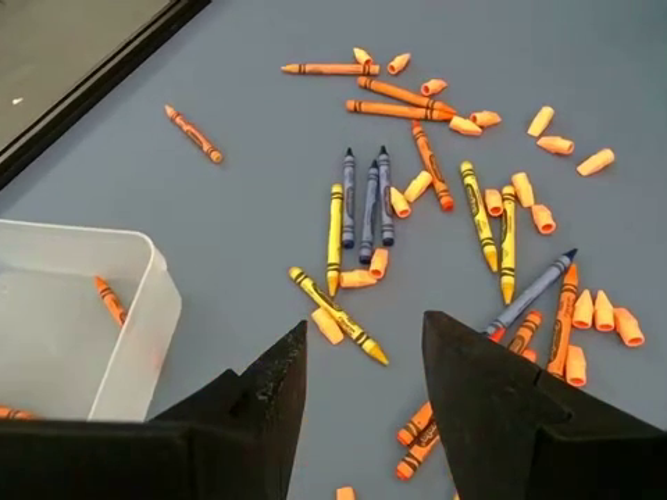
> Measure the straight-line distance from point 527,242 to point 417,435. (in cm)
15.4
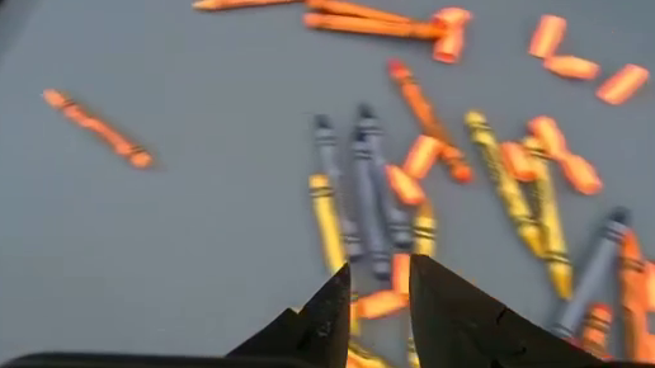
> Measure the straight-line distance from point 265,289 to point 8,202. (in cm)
17.5
